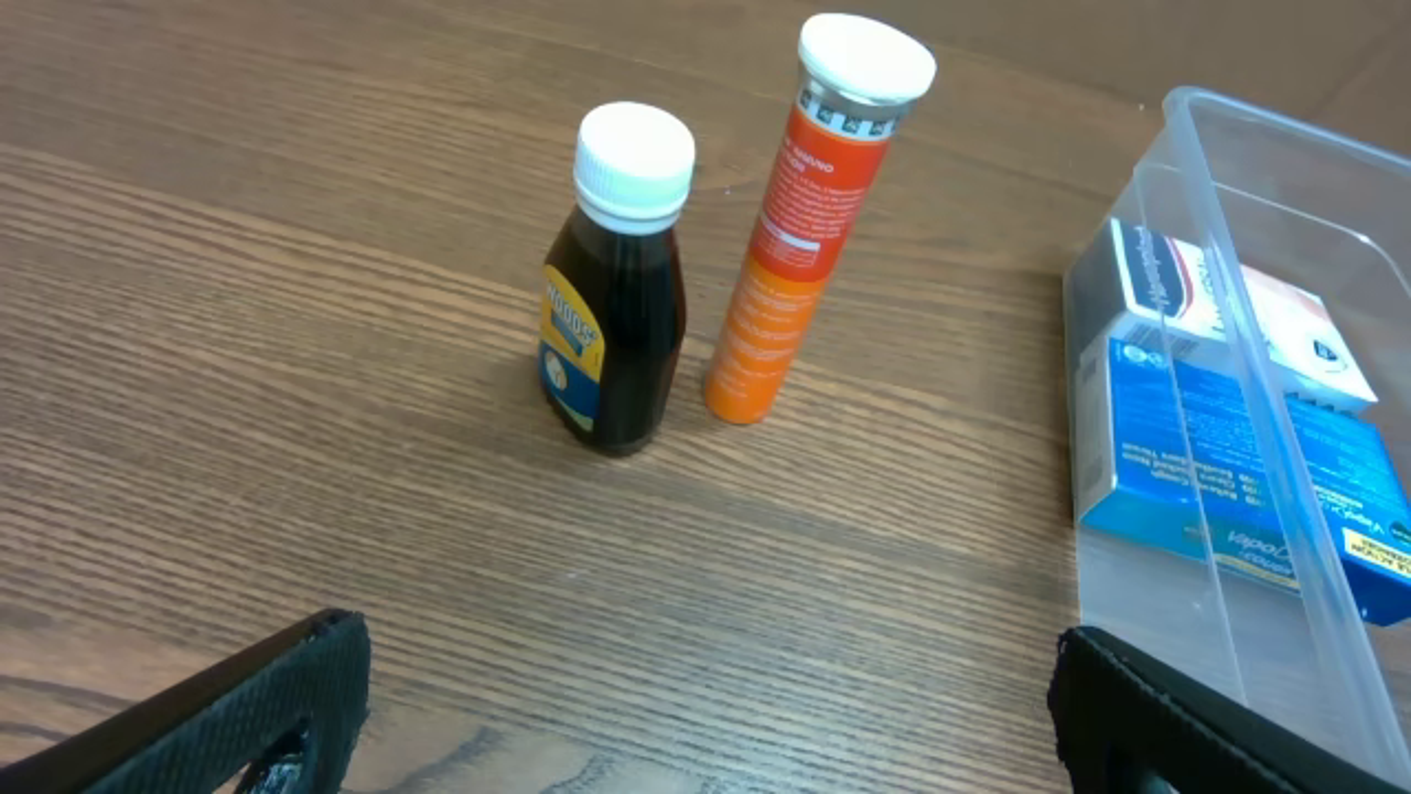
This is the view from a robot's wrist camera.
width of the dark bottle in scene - 4.2 centimetres
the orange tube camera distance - 19.9 centimetres
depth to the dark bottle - 19.7 centimetres
